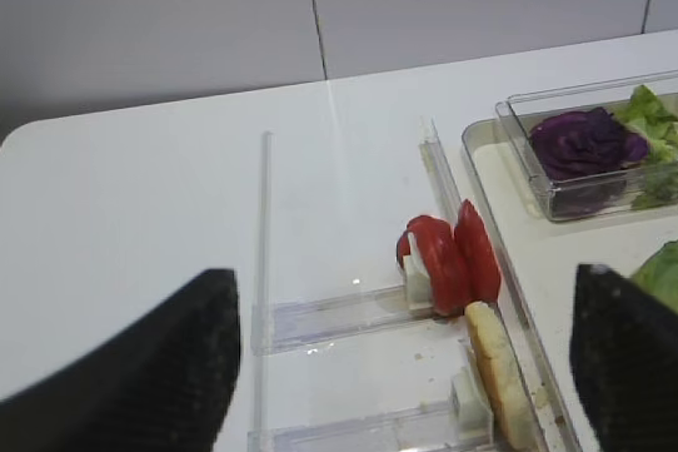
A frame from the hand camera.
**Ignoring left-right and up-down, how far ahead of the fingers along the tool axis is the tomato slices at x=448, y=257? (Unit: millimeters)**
280

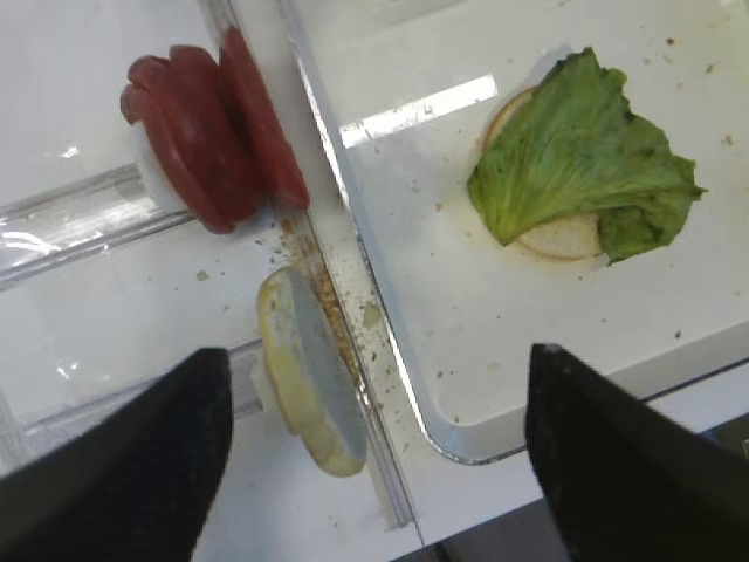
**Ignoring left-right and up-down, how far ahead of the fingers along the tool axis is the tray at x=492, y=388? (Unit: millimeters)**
154

